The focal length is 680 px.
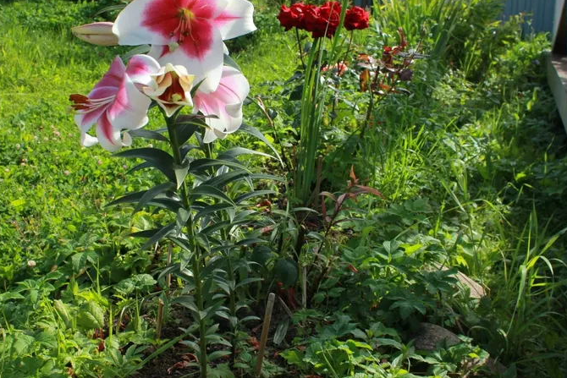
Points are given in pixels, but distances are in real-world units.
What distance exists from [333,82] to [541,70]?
2158 mm

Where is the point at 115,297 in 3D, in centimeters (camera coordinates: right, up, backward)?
(-57, -37, -230)

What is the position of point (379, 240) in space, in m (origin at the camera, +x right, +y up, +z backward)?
(0.35, -0.19, -2.53)

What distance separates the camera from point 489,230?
114 inches

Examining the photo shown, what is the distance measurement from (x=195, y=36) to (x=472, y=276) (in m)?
1.61

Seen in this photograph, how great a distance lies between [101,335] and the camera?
206cm

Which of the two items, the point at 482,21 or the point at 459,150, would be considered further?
the point at 482,21

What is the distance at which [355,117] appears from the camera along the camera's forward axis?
3559mm

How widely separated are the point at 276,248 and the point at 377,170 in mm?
900

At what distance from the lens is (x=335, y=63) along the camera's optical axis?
3632 mm

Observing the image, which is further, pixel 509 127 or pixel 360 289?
pixel 509 127

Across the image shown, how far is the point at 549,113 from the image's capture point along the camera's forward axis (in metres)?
4.09

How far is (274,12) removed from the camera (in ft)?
25.7

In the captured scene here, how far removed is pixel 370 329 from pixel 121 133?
0.92 metres

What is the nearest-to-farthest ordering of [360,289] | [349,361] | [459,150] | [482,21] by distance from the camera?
1. [349,361]
2. [360,289]
3. [459,150]
4. [482,21]

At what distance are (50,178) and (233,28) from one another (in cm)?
228

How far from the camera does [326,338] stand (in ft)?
6.03

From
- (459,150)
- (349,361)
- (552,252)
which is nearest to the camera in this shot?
(349,361)

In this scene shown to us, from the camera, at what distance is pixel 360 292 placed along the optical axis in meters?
2.14

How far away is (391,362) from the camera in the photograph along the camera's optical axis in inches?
76.8

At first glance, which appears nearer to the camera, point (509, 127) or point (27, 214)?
point (27, 214)

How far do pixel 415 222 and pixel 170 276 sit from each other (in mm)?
959

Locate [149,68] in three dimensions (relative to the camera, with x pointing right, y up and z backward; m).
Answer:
(-0.24, 0.22, -1.21)
